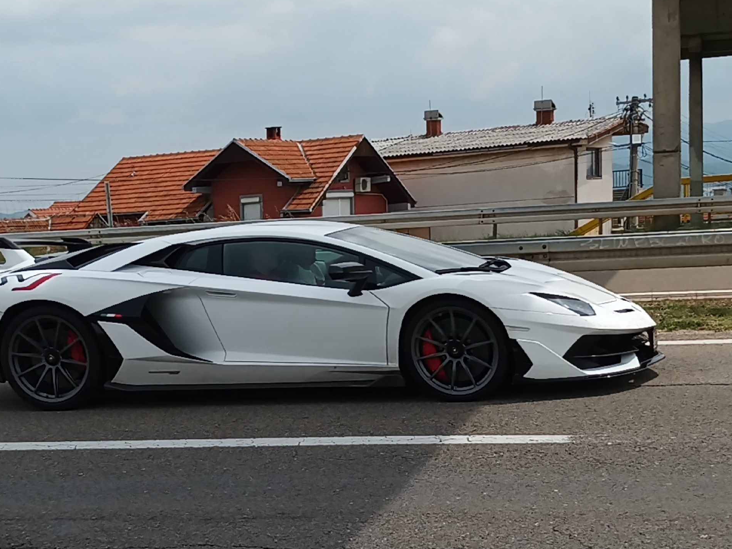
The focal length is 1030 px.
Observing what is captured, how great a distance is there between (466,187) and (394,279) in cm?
3777

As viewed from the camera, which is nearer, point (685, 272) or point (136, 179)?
point (685, 272)

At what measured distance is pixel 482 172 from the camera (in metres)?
43.4

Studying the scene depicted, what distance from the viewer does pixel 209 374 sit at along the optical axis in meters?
6.94

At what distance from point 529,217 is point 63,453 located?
6.61m

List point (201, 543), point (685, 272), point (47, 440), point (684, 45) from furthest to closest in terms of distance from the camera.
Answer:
1. point (684, 45)
2. point (685, 272)
3. point (47, 440)
4. point (201, 543)

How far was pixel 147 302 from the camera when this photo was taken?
7021 millimetres

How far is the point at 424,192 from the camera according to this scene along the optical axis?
1783 inches

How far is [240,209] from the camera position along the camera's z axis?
4031 cm

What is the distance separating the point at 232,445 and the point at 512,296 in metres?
1.95

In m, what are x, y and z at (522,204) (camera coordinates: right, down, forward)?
(6.61, -2.97, 43.51)

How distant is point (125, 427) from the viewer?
6.54 metres

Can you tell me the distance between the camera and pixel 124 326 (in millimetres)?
7007

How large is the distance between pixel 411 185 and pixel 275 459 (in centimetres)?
4070

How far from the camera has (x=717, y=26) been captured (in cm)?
2142

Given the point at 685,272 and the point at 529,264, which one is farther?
the point at 685,272

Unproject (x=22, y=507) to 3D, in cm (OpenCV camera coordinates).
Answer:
(-166, 112, 501)

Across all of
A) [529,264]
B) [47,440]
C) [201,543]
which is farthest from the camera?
[529,264]

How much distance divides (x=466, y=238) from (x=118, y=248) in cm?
672

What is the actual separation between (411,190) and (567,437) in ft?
133

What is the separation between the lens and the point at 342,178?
40195 millimetres

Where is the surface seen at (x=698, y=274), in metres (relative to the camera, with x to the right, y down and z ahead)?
(3.48, 0.00, 10.69)
